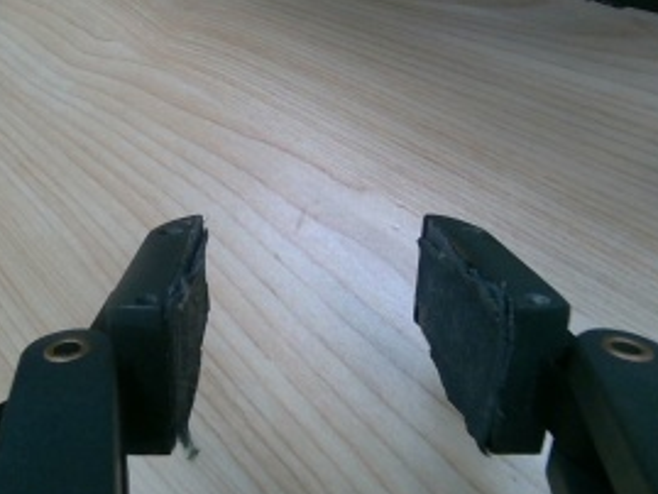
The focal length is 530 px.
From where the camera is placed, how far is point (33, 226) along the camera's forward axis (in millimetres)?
196

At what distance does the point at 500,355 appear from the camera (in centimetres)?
7.5

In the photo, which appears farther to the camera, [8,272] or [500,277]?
[8,272]

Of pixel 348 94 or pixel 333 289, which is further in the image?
pixel 348 94

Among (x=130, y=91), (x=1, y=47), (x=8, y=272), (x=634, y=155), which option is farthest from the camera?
(x=1, y=47)

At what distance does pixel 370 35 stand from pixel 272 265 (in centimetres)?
10.0

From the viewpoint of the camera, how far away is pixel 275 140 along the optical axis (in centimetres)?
18.8

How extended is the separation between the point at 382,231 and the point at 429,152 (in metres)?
0.031

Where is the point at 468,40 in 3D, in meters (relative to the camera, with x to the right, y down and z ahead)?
(0.048, -0.072, 0.189)

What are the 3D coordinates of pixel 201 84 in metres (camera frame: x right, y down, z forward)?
(-0.052, -0.067, 0.211)

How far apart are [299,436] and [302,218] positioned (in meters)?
0.066

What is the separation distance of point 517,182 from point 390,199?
36mm

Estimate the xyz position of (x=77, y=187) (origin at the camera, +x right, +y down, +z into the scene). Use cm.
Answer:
(-10.0, -2.4, 20.1)

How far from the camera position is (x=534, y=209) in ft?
0.507

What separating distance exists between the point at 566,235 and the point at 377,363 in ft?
0.199

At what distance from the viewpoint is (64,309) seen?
174mm

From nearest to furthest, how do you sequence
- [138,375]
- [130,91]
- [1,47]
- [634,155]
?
1. [138,375]
2. [634,155]
3. [130,91]
4. [1,47]

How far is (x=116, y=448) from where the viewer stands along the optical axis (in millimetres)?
52

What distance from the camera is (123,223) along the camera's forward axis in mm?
186

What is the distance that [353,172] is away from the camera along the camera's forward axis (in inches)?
6.86

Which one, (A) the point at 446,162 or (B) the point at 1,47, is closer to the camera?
(A) the point at 446,162

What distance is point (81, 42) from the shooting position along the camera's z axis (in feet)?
0.811

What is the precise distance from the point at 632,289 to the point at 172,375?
11.7 centimetres
